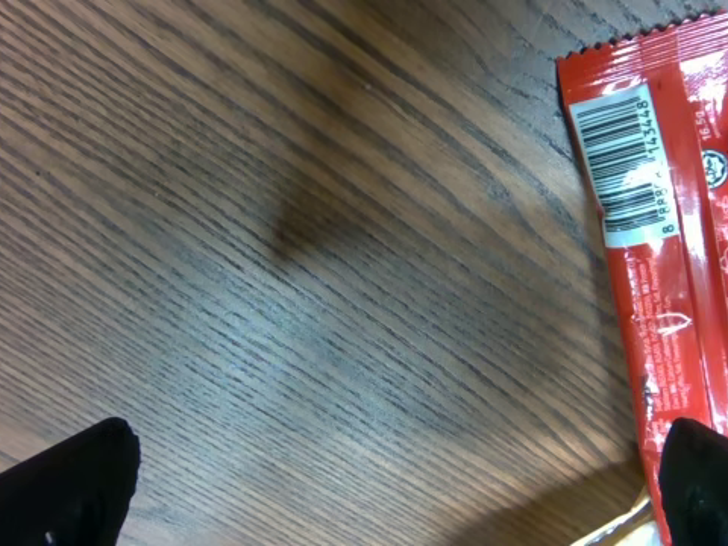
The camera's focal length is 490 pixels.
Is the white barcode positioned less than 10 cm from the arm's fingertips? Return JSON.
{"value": true}
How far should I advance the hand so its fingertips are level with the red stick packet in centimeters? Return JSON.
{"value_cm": 3.7}
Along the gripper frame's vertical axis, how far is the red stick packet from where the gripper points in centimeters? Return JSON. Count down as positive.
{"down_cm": -6.3}
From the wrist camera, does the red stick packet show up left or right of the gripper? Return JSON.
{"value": "right"}
